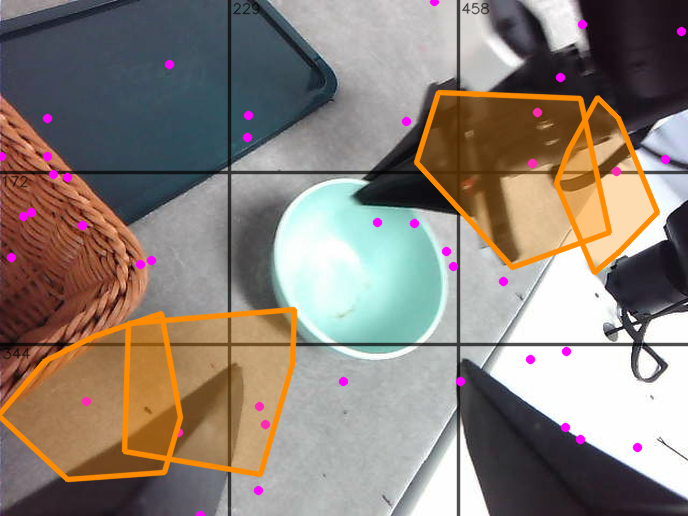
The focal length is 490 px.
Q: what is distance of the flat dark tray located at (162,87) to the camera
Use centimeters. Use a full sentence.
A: The z-distance from the camera to the flat dark tray located at (162,87) is 37 cm.
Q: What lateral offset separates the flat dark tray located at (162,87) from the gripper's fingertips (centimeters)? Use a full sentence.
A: The left/right displacement of the flat dark tray located at (162,87) relative to the tool tip is 14 cm to the left.
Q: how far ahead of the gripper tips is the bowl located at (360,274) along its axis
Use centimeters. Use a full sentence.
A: For the fingertips to be even with the bowl located at (360,274), the arm must advance 24 cm.
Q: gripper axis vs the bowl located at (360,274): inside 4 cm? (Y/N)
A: N
